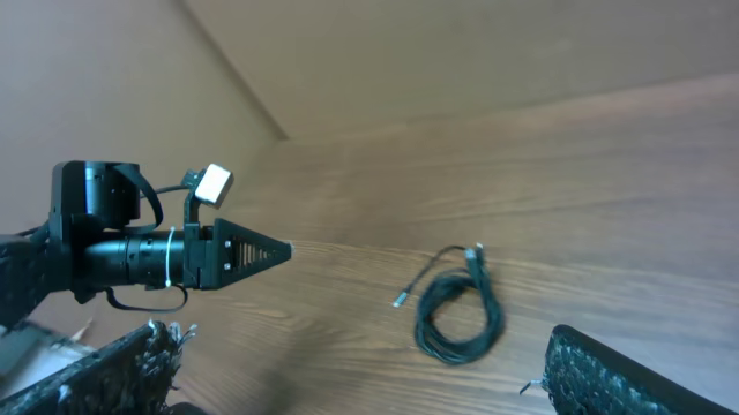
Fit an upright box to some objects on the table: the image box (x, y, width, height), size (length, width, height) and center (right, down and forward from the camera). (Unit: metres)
coiled black cable: [394, 244, 109, 121], [0.164, 0.129, 0.055], [0.124, 0.129, 0.518] m

